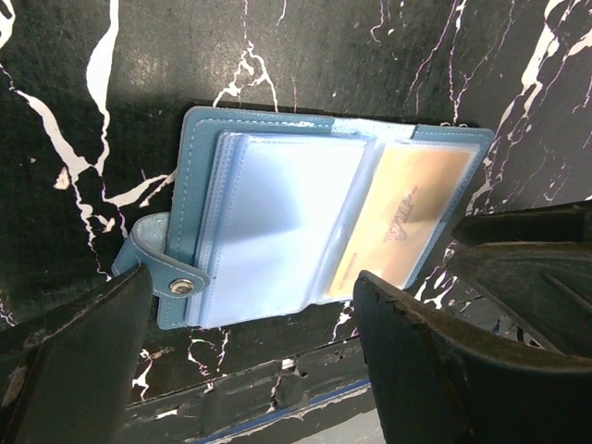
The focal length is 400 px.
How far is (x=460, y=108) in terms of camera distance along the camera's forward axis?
0.634 ft

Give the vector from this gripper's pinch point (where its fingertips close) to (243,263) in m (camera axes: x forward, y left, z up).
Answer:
(0.020, 0.005, 0.002)

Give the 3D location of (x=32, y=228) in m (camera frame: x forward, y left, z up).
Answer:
(0.122, 0.086, -0.002)

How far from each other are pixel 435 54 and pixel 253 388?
21.2 centimetres

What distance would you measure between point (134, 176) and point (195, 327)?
0.090 metres

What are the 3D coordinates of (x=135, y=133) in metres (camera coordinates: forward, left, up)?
(0.122, 0.051, 0.028)

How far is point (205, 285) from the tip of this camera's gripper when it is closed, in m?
0.023

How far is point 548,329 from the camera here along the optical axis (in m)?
0.176

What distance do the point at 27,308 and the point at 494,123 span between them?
0.228 metres

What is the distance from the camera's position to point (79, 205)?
12.6 cm

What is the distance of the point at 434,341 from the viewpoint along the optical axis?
84 mm

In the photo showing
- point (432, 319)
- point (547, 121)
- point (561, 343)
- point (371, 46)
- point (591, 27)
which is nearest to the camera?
point (432, 319)

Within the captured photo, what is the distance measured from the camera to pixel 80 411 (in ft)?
0.285

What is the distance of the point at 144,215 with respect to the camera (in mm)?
141

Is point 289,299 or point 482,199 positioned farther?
point 482,199

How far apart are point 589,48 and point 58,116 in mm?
246

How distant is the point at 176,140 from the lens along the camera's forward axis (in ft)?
0.430

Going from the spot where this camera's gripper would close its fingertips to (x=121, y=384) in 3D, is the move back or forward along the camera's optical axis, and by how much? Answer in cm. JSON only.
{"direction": "back", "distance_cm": 3.5}

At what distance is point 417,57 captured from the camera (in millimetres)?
163

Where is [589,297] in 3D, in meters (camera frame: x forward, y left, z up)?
(0.165, -0.113, -0.029)

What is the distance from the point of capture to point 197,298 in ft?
0.551

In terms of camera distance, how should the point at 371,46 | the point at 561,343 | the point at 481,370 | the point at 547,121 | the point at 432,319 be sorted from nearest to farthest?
the point at 481,370
the point at 432,319
the point at 371,46
the point at 561,343
the point at 547,121

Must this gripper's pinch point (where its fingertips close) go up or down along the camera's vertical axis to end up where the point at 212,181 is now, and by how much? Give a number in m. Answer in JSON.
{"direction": "up", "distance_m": 0.033}

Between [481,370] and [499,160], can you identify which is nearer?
[481,370]

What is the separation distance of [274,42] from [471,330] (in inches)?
3.98

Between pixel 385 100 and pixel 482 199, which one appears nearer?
pixel 385 100

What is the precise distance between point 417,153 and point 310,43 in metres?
0.074
